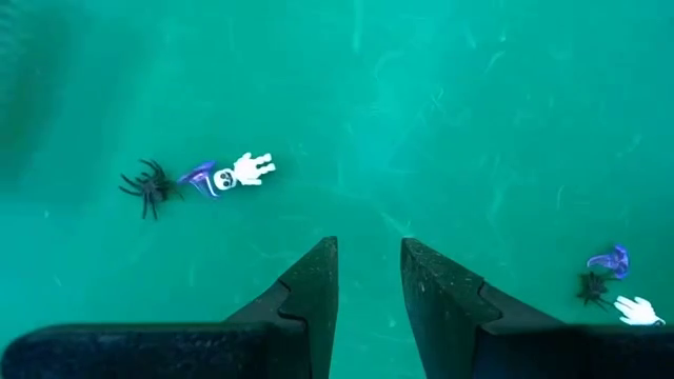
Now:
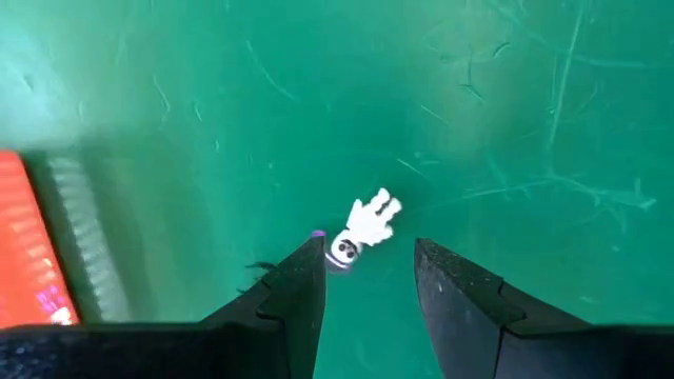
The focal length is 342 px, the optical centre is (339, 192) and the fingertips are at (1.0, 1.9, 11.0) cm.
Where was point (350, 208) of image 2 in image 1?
[240, 156]
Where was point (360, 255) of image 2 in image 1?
[233, 187]
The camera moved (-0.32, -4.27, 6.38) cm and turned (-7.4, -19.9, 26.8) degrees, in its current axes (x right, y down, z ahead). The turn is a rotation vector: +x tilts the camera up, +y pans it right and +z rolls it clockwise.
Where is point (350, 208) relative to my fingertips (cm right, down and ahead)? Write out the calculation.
In image 1: (240, 156)
Lens distortion: small
Without the rotation = (240, 156) rotated by (7.4, 19.9, -26.8) degrees = (341, 135)
Disparity in y = 135 - 208 = -73 px
Pixels from centre = 135 - 192 = -57 px
Depth = (focal length * move down - pixels from centre * move ahead) / disparity = (342 * (-4.27) - (-57) * 6.38) / (-73) = (-1460.34 - (-363.66)) / (-73) = -1096.68 / (-73) = 15.0 cm
Right of the camera = (x - centre x) * depth / focal length = (350 - 339) * 15.0 / 342 = 0.5 cm
Down from the camera = (y - centre y) * depth / focal length = (208 - 192) * 15.0 / 342 = 0.7 cm
Offset = (right, down, depth) - fingertips = (0.5, 0.7, 15.0) - (1.0, 1.9, 11.0) = (-0.5, -1.2, 4.0) cm
Would the fingertips close on that exact spot? no
